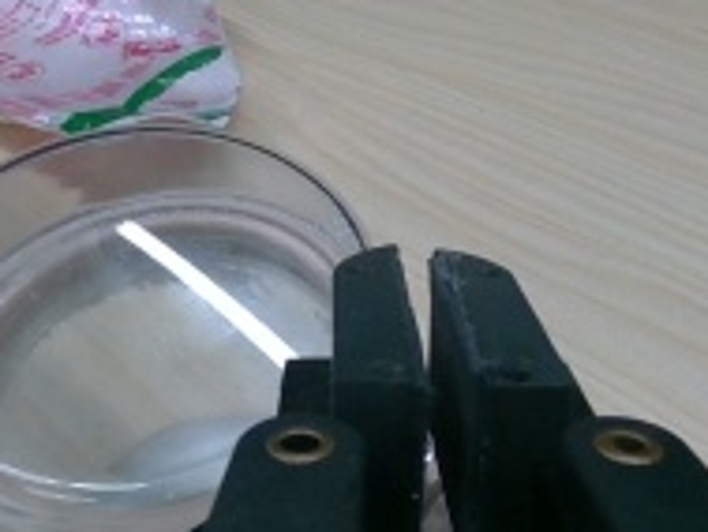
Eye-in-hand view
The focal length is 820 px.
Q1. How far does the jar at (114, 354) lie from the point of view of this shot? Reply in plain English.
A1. Roughly 5.6 inches from the viewpoint.

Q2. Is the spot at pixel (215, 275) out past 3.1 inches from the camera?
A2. yes

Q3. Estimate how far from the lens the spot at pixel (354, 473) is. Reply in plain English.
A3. Its depth is about 2.6 inches.

